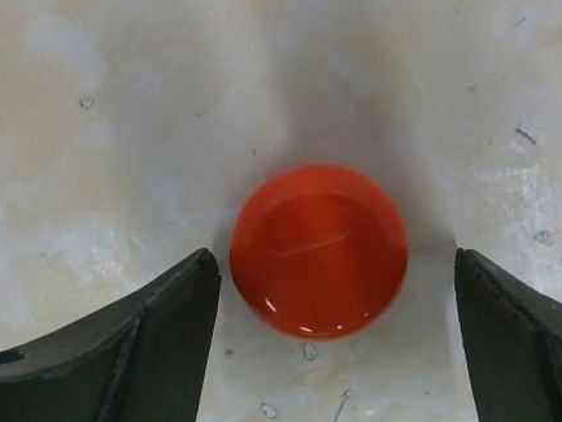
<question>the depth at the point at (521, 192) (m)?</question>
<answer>~0.144 m</answer>
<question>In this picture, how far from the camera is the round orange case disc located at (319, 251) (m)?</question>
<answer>~0.139 m</answer>
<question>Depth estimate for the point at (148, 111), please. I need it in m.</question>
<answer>~0.152 m</answer>
